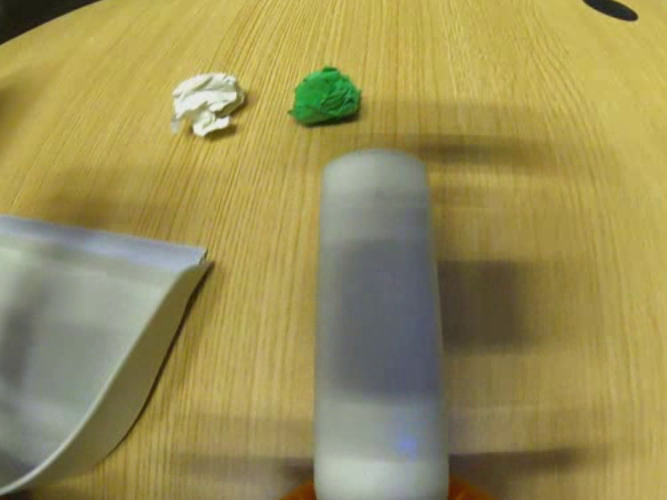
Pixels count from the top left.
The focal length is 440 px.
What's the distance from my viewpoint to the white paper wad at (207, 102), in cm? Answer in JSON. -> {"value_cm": 20.9}
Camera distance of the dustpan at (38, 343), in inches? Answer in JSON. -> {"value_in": 6.8}
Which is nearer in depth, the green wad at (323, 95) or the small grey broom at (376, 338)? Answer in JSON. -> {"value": "small grey broom"}
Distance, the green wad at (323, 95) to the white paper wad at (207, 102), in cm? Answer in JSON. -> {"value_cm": 6.3}
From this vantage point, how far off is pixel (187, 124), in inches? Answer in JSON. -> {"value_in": 8.9}
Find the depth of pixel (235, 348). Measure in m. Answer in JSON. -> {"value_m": 0.162}
